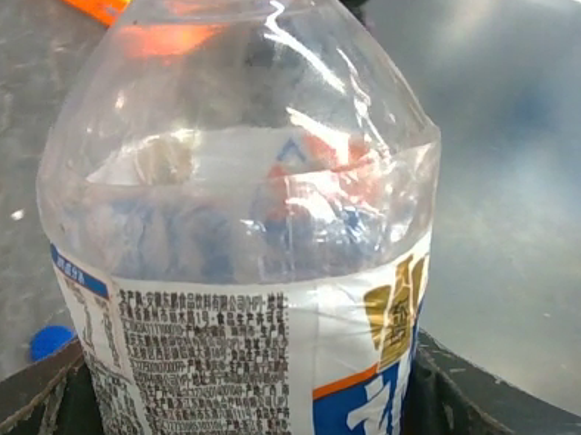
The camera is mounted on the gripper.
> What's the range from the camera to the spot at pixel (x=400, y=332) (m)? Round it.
~0.09 m
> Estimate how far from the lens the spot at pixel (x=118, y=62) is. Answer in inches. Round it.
~3 in
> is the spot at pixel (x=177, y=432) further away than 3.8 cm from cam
Yes
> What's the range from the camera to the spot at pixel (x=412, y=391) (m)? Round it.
~0.11 m
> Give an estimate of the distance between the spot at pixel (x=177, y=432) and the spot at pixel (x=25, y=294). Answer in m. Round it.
~0.35 m
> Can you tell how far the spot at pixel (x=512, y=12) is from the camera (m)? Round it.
~0.76 m
